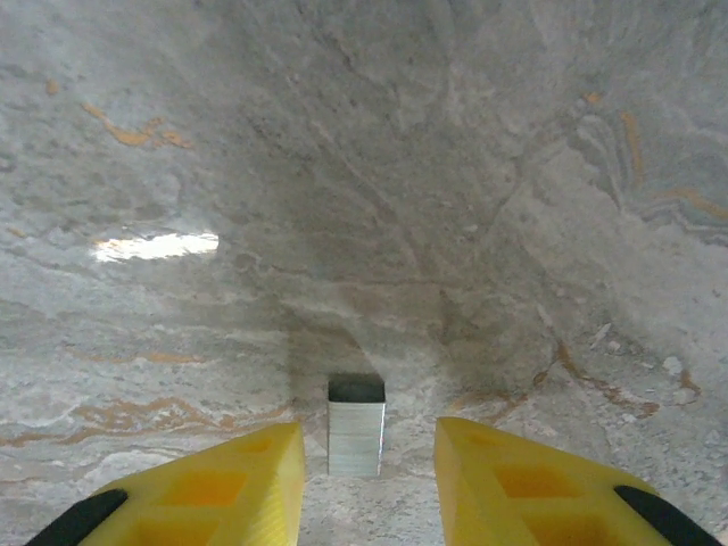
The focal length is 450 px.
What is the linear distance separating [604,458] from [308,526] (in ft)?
0.273

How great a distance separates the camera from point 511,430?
0.351ft

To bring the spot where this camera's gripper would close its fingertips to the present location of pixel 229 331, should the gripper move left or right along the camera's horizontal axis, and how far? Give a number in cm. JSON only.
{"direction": "left", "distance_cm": 2.9}

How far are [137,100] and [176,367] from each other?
2.16 inches

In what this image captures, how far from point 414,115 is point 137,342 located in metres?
0.071

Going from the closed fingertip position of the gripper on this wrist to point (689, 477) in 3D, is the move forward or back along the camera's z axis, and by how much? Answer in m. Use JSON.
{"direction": "forward", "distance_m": 0.025}

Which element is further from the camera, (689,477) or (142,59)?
(689,477)

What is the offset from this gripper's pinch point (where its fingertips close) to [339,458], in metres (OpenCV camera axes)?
(-0.008, 0.011, 0.017)

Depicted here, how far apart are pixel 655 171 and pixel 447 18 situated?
4.3cm

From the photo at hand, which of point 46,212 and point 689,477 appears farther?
point 689,477

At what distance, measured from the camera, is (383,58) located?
0.210 ft

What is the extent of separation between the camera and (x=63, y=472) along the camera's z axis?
113 millimetres

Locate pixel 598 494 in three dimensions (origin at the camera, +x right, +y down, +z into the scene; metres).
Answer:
(0.033, 0.031, 0.062)

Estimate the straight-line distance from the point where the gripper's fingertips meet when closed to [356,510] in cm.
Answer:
4.3

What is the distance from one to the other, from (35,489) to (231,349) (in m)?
0.076

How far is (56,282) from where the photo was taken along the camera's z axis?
83 mm

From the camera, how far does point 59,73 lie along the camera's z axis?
6.5 centimetres

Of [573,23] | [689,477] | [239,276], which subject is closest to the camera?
[573,23]

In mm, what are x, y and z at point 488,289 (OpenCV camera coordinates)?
(24, 3, 86)

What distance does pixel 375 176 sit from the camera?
0.073m

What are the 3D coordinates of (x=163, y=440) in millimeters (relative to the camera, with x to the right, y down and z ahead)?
(-49, 41, 107)

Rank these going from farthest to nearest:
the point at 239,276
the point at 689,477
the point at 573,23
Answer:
the point at 689,477 > the point at 239,276 > the point at 573,23

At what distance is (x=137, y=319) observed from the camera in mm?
88

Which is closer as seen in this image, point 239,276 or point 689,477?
point 239,276

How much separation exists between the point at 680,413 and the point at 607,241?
0.056 m

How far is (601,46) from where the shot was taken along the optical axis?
6.4 cm

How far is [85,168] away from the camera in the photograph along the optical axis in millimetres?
72
